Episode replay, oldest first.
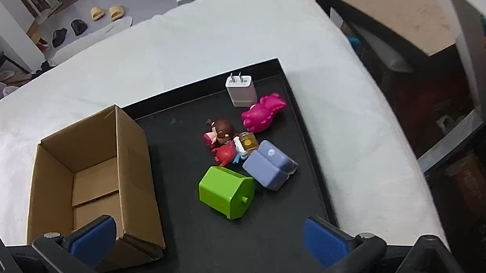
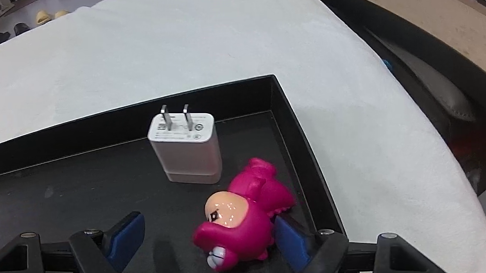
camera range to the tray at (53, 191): 7.8 inches
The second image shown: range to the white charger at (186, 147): 6.3 inches
